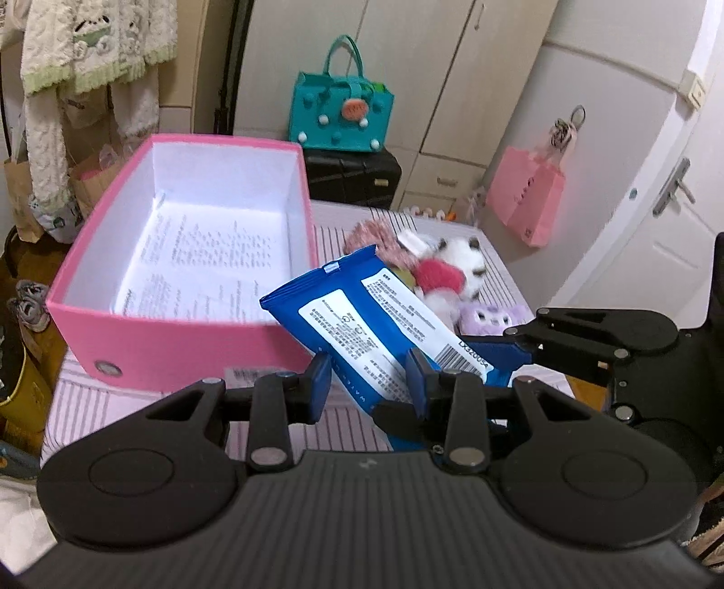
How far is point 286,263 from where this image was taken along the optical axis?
0.402 metres

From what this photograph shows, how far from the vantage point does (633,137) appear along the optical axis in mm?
671

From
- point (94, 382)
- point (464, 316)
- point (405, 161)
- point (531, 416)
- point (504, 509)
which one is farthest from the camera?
point (405, 161)

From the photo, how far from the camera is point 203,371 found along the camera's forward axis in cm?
22.8

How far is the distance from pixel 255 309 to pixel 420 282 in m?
0.188

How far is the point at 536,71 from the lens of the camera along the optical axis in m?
1.054

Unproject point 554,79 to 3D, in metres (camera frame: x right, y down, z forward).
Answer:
(0.717, -0.759, 0.966)

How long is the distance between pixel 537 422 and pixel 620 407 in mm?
65

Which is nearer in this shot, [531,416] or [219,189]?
[531,416]

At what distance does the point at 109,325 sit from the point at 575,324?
0.279 m

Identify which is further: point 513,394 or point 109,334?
point 109,334

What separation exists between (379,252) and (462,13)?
40.40 inches

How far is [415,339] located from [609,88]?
1121mm

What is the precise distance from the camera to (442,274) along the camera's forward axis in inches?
14.79

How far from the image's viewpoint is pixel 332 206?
0.530 m

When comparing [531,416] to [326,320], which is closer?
[531,416]

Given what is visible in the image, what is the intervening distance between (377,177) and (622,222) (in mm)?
786

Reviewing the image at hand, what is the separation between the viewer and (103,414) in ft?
0.686

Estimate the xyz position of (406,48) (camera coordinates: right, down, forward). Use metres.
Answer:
(0.138, -0.776, 0.935)

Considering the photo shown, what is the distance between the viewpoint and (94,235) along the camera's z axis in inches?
8.79

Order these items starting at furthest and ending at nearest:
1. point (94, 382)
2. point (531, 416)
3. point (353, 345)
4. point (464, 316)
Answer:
point (464, 316) > point (94, 382) > point (353, 345) > point (531, 416)

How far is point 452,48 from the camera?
956mm

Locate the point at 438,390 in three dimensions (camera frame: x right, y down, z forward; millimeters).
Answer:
(24, 36, 105)
